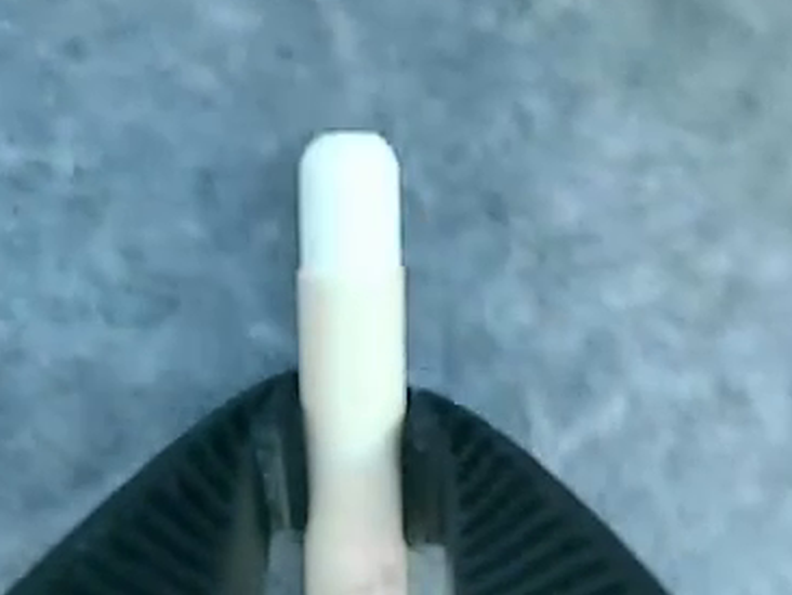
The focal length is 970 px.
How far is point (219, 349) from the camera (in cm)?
13.9
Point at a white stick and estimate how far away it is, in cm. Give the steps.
Location: (349, 172)
Opposite edges: (308, 442), (396, 440)
Apparent size = √((396 − 308)² + (442 − 440)²) = 88 px
Physical size ≈ 1.1 cm
Distance from the camera = focal length × physical size / apparent size = 970 × 1.1 / 88 = 12.1 cm
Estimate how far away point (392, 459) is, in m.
0.125
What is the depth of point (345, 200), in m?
0.125
